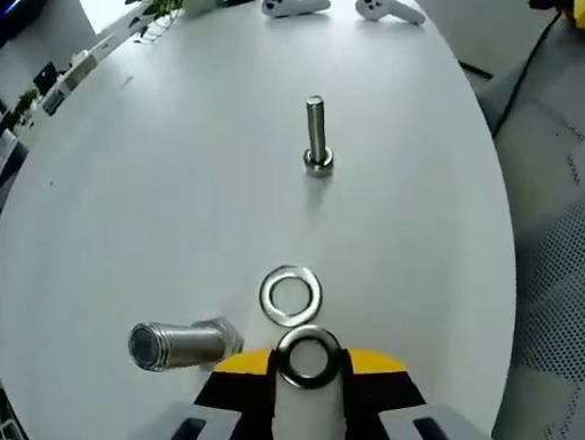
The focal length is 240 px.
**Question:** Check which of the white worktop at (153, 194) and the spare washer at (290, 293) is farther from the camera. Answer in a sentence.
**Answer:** It would be the white worktop.

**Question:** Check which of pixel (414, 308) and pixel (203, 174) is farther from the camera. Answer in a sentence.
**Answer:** It would be pixel (203, 174).

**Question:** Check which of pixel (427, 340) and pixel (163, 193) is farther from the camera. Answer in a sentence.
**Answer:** It would be pixel (163, 193).

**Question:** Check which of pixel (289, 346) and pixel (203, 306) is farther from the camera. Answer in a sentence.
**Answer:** It would be pixel (203, 306).

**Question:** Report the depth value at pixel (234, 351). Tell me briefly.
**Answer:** Maybe 118mm.

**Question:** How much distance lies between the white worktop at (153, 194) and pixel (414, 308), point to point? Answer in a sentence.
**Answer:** I'd say 217mm.

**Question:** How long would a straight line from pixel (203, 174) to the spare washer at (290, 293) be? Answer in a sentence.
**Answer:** The distance is about 118mm.

